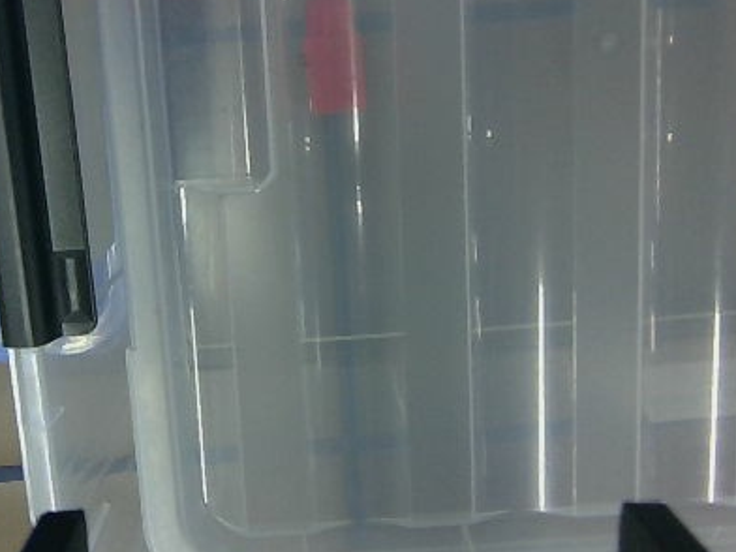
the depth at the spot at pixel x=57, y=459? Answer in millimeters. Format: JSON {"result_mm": 316}
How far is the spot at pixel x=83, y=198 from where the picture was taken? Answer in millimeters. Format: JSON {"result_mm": 295}
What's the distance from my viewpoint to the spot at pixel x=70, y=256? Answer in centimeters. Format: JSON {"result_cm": 29.8}
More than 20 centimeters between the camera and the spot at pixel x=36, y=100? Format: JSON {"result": true}
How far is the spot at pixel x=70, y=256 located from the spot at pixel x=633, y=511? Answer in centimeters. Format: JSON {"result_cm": 21.4}
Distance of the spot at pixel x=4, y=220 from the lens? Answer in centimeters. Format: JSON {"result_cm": 28.3}
